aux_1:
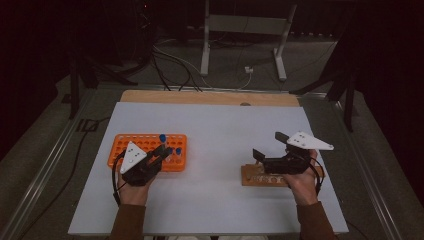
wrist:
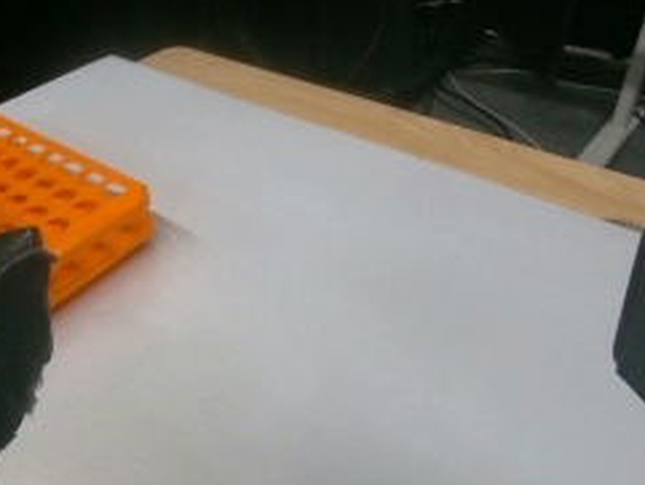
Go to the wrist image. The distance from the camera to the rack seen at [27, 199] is 35.5 centimetres.
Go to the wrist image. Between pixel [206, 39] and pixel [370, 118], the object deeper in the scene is pixel [206, 39].
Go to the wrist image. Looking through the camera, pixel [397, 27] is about 159.3 centimetres away.
